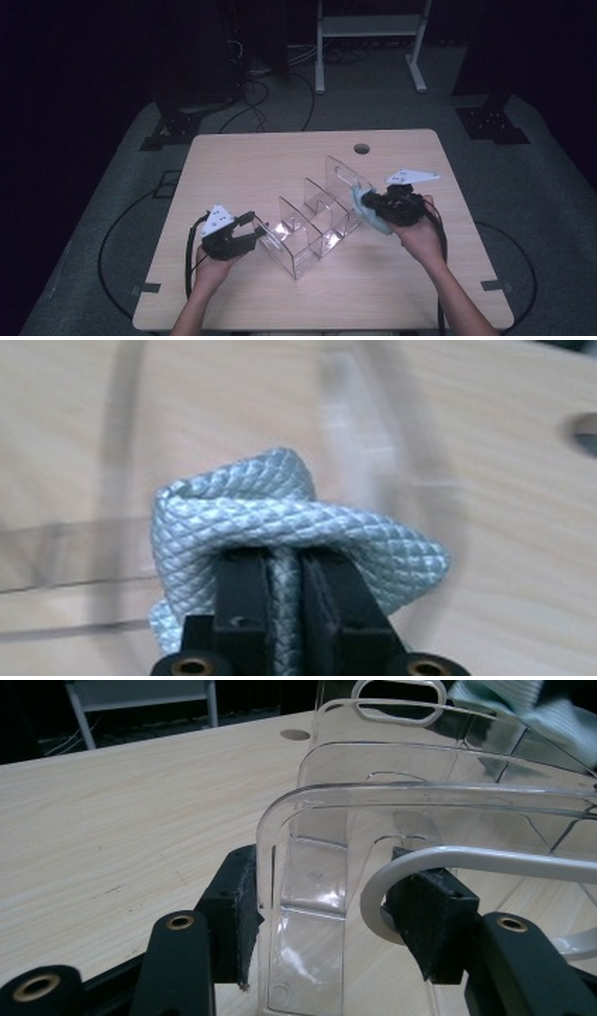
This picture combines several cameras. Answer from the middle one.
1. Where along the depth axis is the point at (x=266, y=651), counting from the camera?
The camera is 7.2 centimetres from the point at (x=266, y=651).
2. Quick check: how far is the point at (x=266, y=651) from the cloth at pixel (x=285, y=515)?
I get 2.9 centimetres.
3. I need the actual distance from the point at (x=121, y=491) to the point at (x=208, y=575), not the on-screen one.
They're about 24.5 centimetres apart.
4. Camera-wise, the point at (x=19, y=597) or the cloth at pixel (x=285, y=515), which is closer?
The cloth at pixel (x=285, y=515) sits closer.
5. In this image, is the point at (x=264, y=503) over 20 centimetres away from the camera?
Nope.
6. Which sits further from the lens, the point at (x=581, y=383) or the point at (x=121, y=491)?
The point at (x=581, y=383), it's more distant.
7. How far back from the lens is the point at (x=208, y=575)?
Roughly 9.8 centimetres from the viewpoint.
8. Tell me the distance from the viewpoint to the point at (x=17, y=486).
Roughly 32.3 centimetres from the viewpoint.
